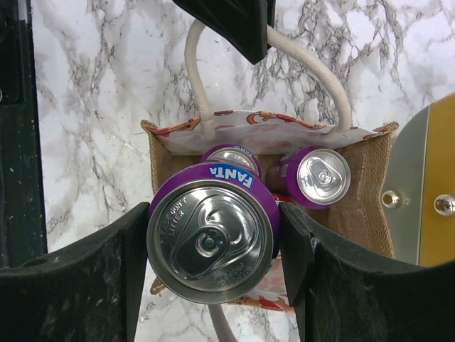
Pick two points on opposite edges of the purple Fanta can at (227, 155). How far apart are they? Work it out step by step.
Actual span ≈ 5.1 cm
Endpoints: (208, 150), (259, 164)
Span in pixels = √((259 − 208)² + (164 − 150)²) = 53 px
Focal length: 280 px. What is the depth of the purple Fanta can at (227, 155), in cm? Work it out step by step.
Distance = focal length × actual span / span in pixels = 280 × 5.1 / 53 = 26.9 cm
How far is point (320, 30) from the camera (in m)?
0.397
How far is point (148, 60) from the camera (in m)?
0.376
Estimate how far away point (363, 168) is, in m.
0.259
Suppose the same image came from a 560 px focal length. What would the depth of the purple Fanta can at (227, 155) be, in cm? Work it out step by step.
Distance = focal length × actual span / span in pixels = 560 × 5.1 / 53 = 53.9 cm
